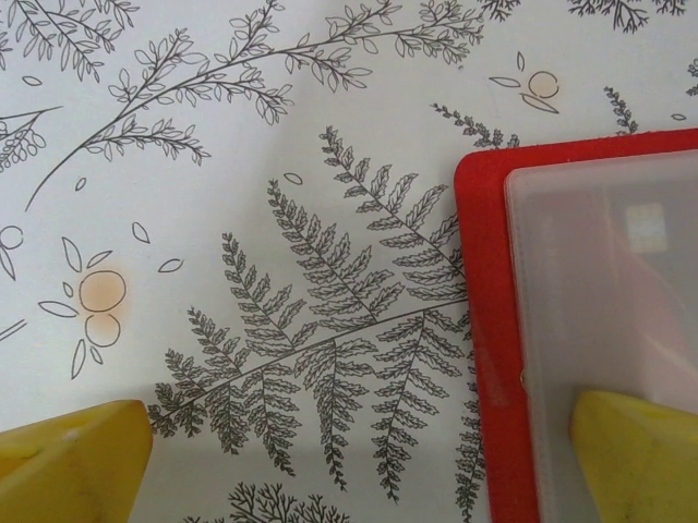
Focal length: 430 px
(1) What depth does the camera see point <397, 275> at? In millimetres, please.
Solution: 106 millimetres.
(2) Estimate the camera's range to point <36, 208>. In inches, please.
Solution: 4.5 inches.
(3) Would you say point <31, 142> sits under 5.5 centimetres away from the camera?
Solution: No.
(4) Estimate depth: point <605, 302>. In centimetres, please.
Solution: 9.7 centimetres.
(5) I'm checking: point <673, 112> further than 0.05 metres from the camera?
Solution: Yes.
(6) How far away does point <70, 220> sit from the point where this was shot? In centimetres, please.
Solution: 11.3 centimetres.
